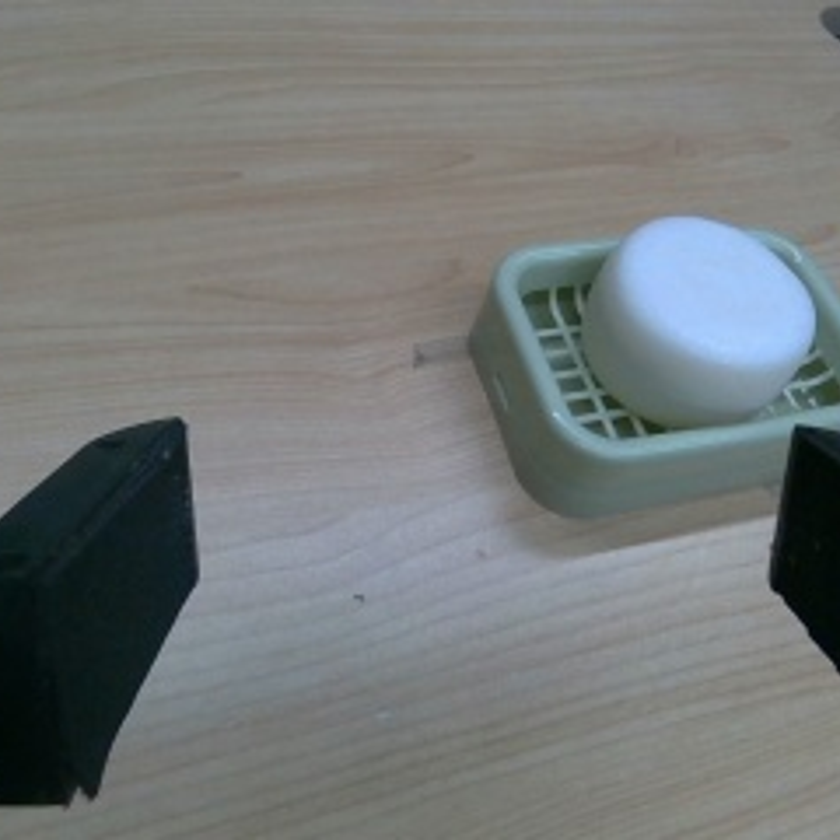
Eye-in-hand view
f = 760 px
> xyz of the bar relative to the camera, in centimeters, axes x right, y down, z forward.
[8.2, -2.9, 21.7]
